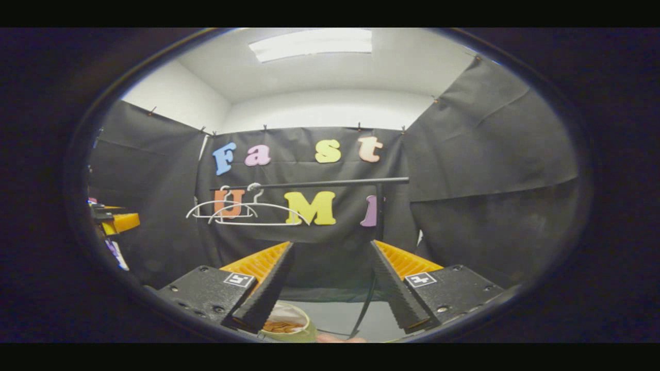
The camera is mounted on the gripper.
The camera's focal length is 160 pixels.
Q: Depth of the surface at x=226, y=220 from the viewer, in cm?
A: 104.1 centimetres
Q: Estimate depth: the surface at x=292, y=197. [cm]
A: 110.4 centimetres
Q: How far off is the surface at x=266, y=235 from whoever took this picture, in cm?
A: 108.7 centimetres
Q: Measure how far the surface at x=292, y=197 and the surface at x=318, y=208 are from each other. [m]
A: 0.210 metres
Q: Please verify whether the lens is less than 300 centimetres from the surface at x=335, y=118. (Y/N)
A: Y
